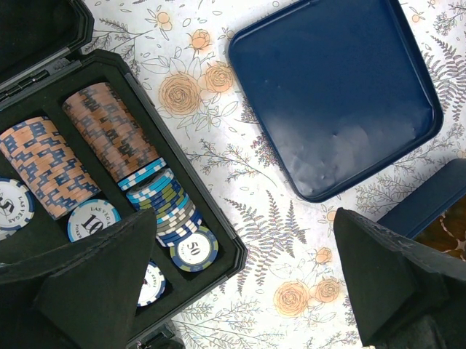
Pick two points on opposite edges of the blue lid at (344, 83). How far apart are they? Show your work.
True size: about 18.9 cm
Edge pixels: (261, 125), (417, 47)
Size in the image = sqrt((417 - 261)^2 + (125 - 47)^2) = 174 px
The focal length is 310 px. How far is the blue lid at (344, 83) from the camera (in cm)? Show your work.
Distance = focal length * true size / size in the image = 310 * 18.9 / 174 = 33.7 cm
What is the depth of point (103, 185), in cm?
23.8
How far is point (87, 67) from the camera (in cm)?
23.3
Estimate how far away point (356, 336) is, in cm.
34.9
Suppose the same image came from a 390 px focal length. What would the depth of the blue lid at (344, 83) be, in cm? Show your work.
Distance = focal length * true size / size in the image = 390 * 18.9 / 174 = 42.4 cm
